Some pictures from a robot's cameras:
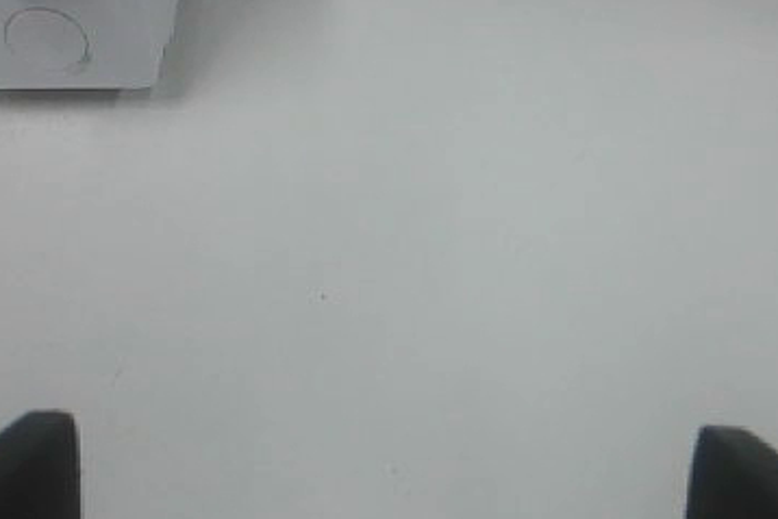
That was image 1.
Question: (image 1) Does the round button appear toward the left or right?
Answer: left

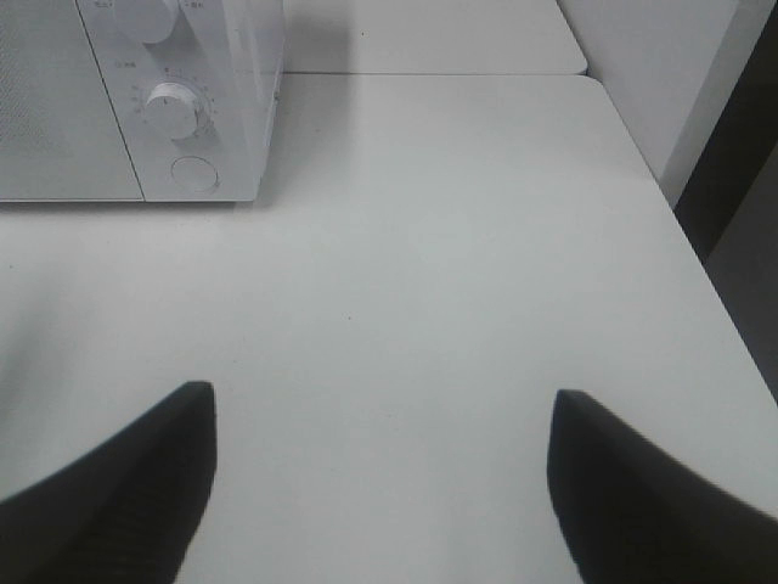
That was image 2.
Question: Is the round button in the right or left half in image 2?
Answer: left

